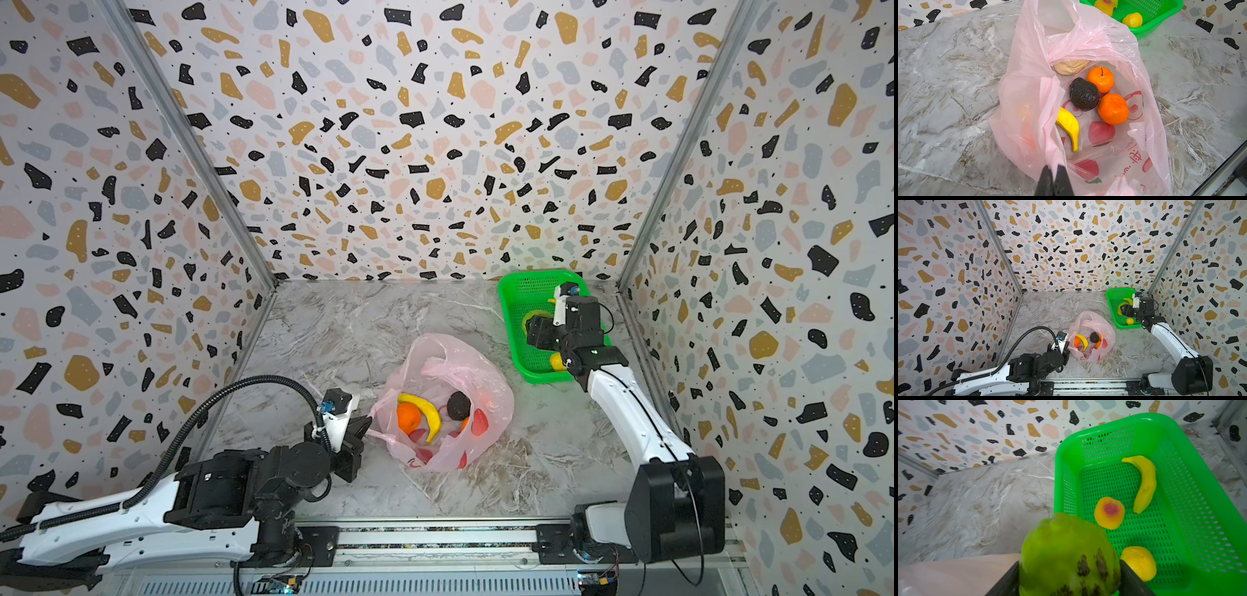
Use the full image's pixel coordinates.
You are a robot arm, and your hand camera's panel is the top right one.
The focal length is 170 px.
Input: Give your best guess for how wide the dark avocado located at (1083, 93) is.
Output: 69 mm.
